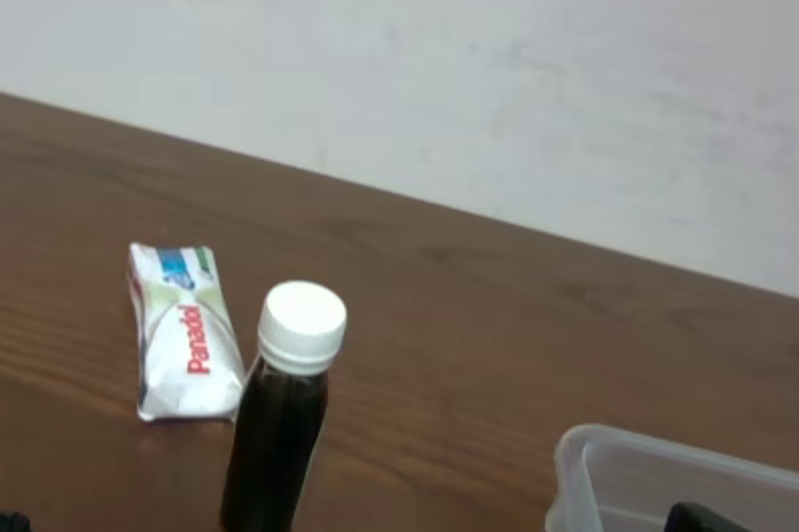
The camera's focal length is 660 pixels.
Measured from the camera, the white cap at x=302, y=315 is 22.2 cm away.
The white cap at x=302, y=315 has a width of 2.8 cm.
